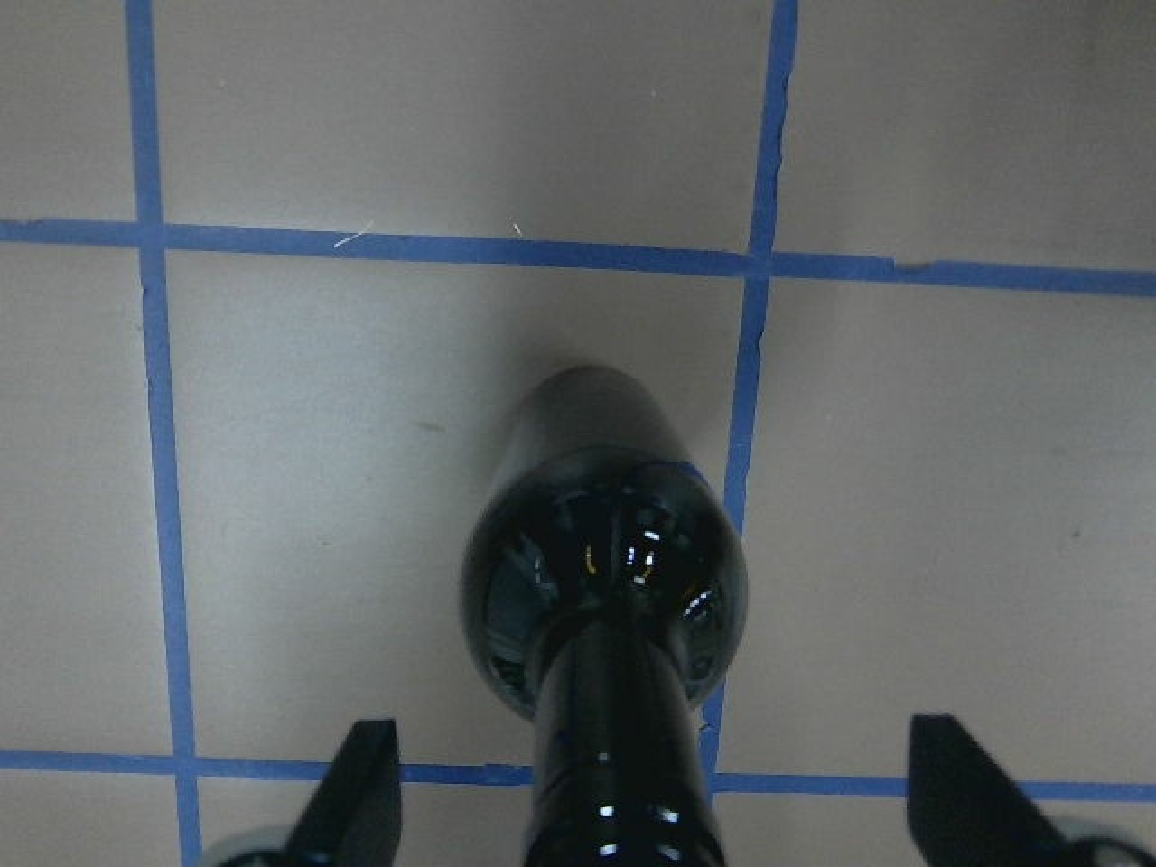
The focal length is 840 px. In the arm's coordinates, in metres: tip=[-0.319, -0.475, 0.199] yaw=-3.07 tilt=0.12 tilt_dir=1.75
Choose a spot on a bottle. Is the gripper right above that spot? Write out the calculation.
Bottle: at (604, 573)
Spot straight below the gripper: (605, 465)
Error right in the image ~ -0.008 m
Error up in the image ~ 0.025 m (measured parallel to the ground, though from here the point appears below the landing spot)
Image right, in the arm's axes = (cos(yaw), sin(yaw)) = (cos(-3.07), sin(-3.07)) = (-0.997, -0.072)
Image up, in the arm's axes = (-sin(yaw), cos(yaw)) = (0.072, -0.997)
Move = error right * image right + error up * image up = -0.008 * (-0.997, -0.072) + 0.025 * (0.072, -0.997) = (0.010, -0.024) m
Goal = tip + move = (-0.319, -0.475) + (0.010, -0.024) = (-0.309, -0.499) m
Length of the move = sqrt(0.010**2 + (-0.024)**2) = 0.026 m
Lined up (within 0.02 m)? 0.026 >= 0.02, so no
